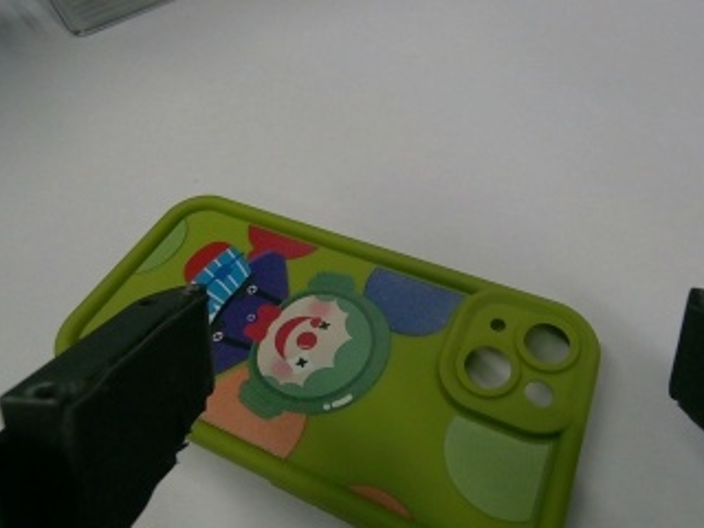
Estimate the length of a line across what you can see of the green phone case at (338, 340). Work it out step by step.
Physical size ≈ 7.6 cm
Edge pixels: (291, 494), (369, 244)
Size in pixels = √((369 - 291)² + (494 - 244)²) = 262 px
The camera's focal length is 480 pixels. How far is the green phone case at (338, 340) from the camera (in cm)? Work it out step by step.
Distance from the camera = focal length · physical size / size in pixels = 480 · 7.6 / 262 = 13.9 cm
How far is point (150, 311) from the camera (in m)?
0.075
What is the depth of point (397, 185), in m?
0.190
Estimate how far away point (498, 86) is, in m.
0.223
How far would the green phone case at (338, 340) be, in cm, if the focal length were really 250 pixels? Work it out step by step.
Distance from the camera = focal length · physical size / size in pixels = 250 · 7.6 / 262 = 7.3 cm
